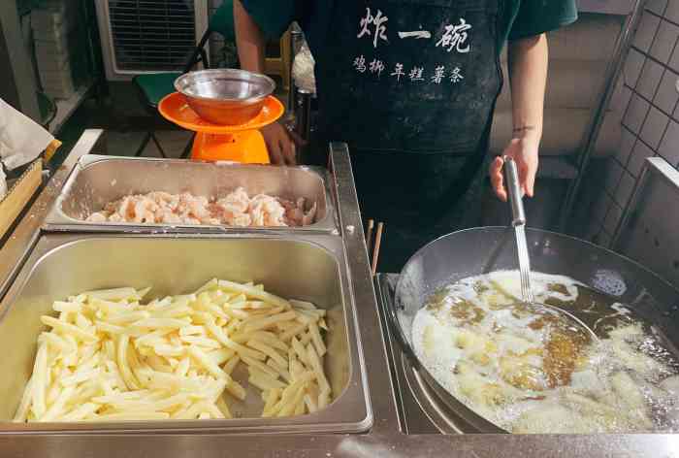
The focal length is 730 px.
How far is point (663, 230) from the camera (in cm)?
109.7
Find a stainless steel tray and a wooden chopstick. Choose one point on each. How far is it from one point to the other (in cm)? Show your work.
Stainless steel tray: pixel (175, 180), depth ≈ 96.2 cm
Wooden chopstick: pixel (376, 247), depth ≈ 99.0 cm
Gap in the image plane ≈ 28.3 cm
Depth gap = 99.0 - 96.2 = 2.8 cm
Distance = √(gap in the image plane² + depth gap²) = √(28.3² + 2.8²) = 28.4 cm
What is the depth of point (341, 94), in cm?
107.5
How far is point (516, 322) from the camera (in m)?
0.804
